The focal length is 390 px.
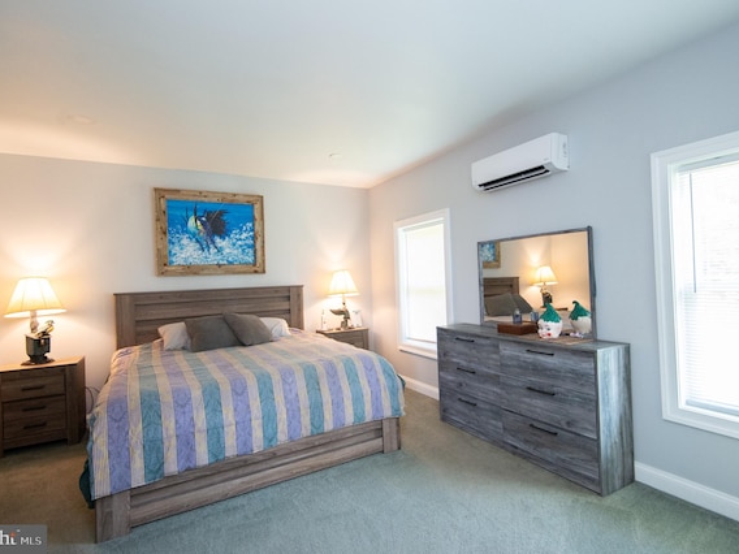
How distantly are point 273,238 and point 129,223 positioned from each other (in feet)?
4.88

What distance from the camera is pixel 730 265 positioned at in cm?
209

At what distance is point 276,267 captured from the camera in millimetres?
4766

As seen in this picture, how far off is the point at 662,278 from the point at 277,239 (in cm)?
381

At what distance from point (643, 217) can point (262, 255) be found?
371cm

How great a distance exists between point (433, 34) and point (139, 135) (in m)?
2.56

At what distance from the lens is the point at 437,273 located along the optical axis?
437 centimetres

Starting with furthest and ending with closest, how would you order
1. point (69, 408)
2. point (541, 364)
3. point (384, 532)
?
point (69, 408)
point (541, 364)
point (384, 532)

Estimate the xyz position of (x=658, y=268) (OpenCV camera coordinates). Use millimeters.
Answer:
(1700, -50, 2285)

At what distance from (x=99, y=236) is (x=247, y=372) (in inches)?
99.4

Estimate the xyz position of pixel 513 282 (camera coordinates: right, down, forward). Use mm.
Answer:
(1201, 49, 3261)

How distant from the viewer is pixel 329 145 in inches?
142

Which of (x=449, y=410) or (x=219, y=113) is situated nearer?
(x=219, y=113)

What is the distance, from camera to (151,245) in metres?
4.15

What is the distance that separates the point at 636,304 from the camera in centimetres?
243

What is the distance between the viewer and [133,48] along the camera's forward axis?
2.07 meters

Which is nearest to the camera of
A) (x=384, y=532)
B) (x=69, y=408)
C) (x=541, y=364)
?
(x=384, y=532)

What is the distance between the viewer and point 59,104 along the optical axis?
2670 millimetres

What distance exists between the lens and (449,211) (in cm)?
396

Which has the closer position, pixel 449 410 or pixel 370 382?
pixel 370 382

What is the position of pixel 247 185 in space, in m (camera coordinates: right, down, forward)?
(-1.43, -1.08, 4.62)

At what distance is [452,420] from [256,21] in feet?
10.4
